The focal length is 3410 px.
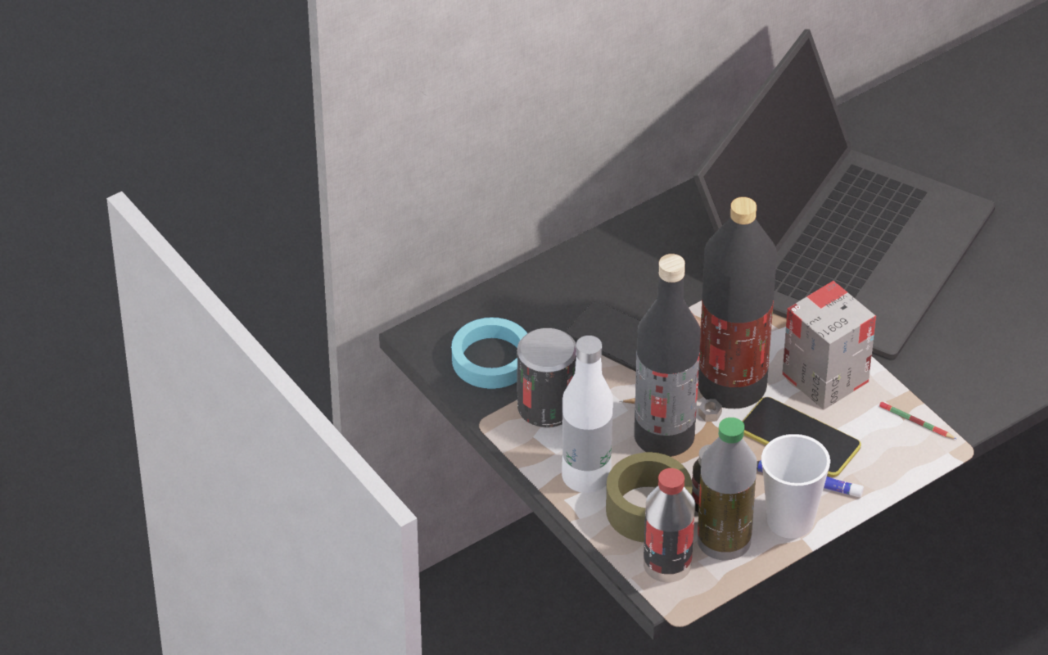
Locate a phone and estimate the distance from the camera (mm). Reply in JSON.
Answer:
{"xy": [795, 422], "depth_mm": 4240}

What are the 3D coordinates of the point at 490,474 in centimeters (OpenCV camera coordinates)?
(-4.9, 21.0, 487.3)

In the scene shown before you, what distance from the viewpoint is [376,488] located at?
142.14 inches

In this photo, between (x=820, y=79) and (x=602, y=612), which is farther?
(x=602, y=612)

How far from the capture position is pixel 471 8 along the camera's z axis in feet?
13.871

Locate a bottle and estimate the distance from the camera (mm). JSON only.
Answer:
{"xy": [669, 529], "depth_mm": 4001}

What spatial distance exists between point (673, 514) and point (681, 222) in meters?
0.626

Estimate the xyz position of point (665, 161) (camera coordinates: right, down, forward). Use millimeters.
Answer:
(193, -227, 4666)

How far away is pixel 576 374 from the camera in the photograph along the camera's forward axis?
13.294 ft

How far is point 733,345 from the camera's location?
418.5 cm

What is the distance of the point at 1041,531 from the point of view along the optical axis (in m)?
4.970

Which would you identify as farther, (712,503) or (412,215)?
(412,215)

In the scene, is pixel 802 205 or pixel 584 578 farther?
pixel 584 578

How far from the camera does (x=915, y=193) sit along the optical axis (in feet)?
14.826

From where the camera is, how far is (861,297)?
14.390ft

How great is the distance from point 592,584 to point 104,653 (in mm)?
703

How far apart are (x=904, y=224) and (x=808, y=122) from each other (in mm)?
184

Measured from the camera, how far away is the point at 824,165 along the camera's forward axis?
4526 millimetres

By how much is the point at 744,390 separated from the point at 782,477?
163 mm
